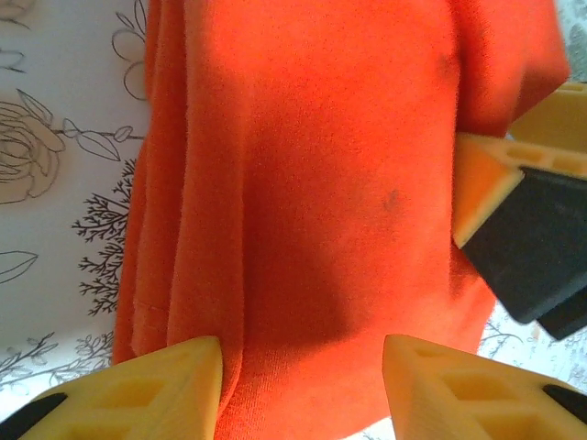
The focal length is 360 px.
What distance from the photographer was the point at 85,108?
9.9 cm

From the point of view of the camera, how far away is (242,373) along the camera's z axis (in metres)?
0.095

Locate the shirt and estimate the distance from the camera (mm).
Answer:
[321,183], 99 mm

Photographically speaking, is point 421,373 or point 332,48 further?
point 332,48

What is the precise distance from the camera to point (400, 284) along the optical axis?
0.116 m

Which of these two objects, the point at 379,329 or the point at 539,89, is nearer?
the point at 379,329

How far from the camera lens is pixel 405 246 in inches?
4.51

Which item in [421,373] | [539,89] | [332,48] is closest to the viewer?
[421,373]

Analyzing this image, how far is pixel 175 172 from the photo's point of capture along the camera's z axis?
9.6 cm

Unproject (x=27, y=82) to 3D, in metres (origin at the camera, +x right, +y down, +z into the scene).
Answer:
(-0.069, -0.036, 0.091)

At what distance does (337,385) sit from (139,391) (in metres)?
0.063

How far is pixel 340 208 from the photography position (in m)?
0.103

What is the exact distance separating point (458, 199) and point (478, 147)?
0.019 meters

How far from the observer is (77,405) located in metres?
0.061

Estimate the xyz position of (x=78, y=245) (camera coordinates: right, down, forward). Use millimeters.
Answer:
(-62, 7, 101)

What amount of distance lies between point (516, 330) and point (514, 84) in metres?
0.223

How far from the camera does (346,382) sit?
0.114 meters

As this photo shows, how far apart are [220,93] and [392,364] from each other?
0.252 ft
